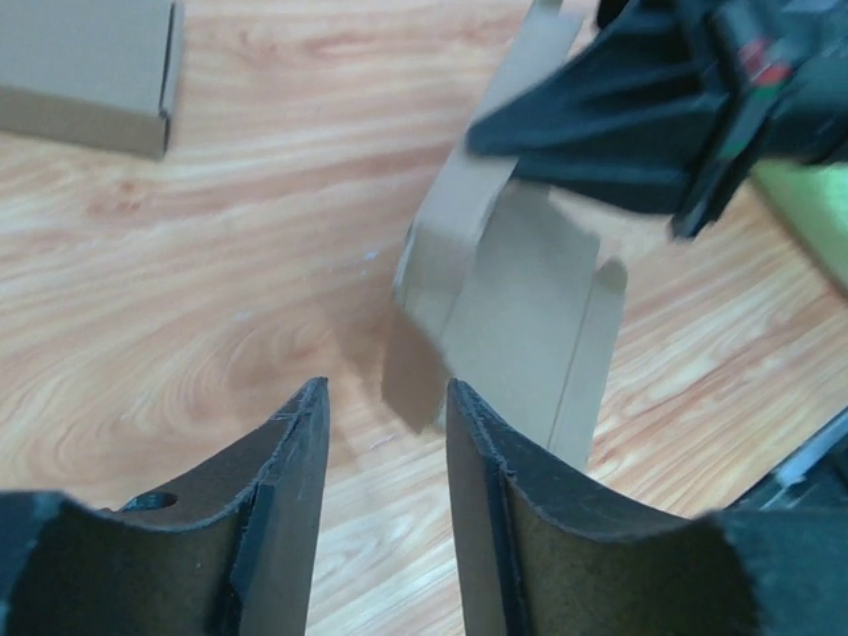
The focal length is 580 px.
Operator: The box @ x=56, y=69 within 460 millimeters of the fingers' ends? Return a boolean.
Robot: true
